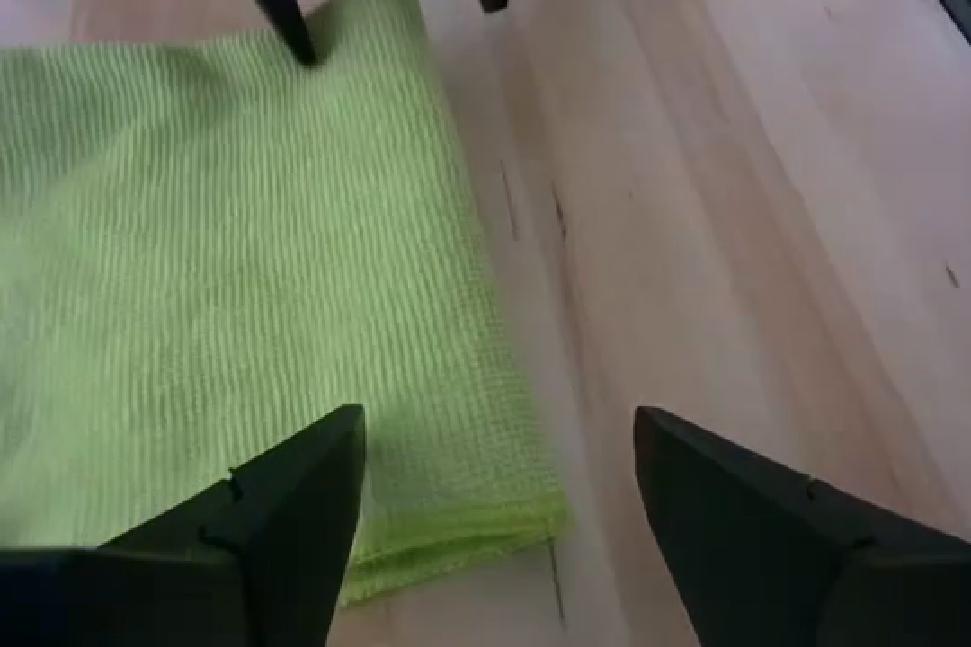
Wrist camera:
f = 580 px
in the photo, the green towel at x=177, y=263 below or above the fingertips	Above
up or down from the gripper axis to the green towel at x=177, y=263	Up
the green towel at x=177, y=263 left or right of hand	Left
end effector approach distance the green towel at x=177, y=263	31 millimeters
